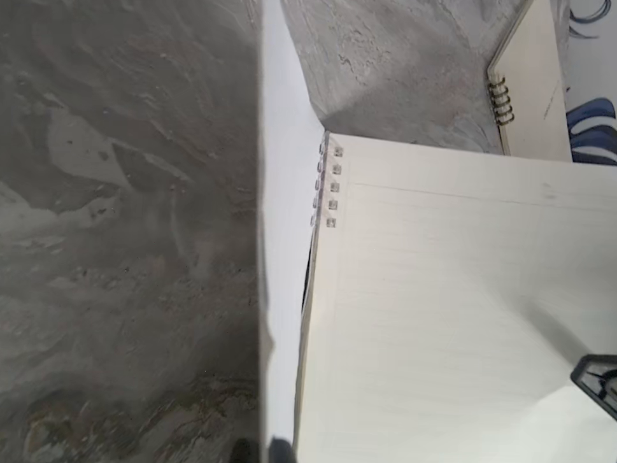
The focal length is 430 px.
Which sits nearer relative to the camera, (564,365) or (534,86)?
(564,365)

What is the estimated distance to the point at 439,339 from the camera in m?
0.24

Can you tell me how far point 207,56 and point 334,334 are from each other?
5.74 inches

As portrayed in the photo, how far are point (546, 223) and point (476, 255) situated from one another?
41 mm

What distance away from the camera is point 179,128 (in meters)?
0.18

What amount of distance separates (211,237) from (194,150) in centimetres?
3.9

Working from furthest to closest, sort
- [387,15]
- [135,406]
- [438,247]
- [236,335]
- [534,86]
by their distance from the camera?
[534,86], [387,15], [438,247], [236,335], [135,406]

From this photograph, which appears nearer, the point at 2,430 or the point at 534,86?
the point at 2,430

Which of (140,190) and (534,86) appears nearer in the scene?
(140,190)

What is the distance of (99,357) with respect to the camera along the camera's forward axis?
16.3 centimetres

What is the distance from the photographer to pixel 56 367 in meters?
0.15

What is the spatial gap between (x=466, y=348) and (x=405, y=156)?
0.10 meters

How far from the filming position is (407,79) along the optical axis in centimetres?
31.9

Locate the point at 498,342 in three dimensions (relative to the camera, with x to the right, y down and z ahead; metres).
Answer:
(0.101, 0.056, 0.243)

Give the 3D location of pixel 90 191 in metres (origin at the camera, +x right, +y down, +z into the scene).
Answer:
(-0.084, -0.015, 0.156)

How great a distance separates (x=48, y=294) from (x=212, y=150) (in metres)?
0.09

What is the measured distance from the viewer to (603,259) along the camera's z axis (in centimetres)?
24.8

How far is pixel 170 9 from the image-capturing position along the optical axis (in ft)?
0.57

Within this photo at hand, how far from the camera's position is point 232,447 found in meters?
0.22

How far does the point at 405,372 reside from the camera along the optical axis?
23.8cm

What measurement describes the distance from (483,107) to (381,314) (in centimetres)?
26.9

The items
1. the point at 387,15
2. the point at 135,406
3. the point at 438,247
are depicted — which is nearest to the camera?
the point at 135,406

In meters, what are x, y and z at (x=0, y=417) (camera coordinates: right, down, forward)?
(-0.107, 0.060, 0.139)
